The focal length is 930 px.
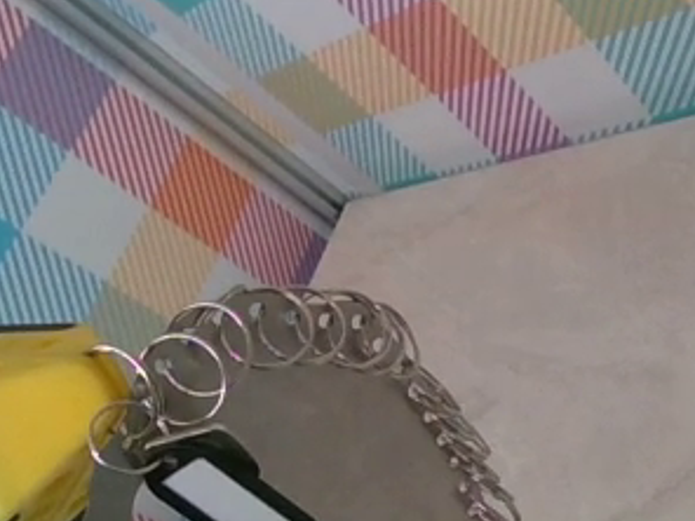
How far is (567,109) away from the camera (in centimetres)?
75.6

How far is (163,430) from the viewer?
22.5cm

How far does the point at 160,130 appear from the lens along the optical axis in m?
0.957

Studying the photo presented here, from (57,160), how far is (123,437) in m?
0.710

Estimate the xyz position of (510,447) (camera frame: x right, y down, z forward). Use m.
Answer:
(0.111, 0.127, 0.616)

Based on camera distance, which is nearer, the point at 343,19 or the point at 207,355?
the point at 207,355

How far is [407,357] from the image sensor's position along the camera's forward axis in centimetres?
25.8

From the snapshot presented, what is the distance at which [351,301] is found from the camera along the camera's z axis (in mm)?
247

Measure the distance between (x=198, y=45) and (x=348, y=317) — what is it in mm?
702

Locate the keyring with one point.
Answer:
[351,519]

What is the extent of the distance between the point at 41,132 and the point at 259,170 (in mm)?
220

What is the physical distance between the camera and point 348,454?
10.08 inches

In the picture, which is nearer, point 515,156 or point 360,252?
point 515,156

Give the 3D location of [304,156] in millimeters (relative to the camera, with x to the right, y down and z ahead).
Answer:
(-43, -111, 1007)

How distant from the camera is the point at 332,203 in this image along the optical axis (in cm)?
104.3

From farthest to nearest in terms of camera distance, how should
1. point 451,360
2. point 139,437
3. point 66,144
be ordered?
point 66,144 > point 451,360 > point 139,437

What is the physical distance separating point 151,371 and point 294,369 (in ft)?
0.119

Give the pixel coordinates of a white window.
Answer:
[233,508]

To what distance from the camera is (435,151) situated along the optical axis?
0.892 m
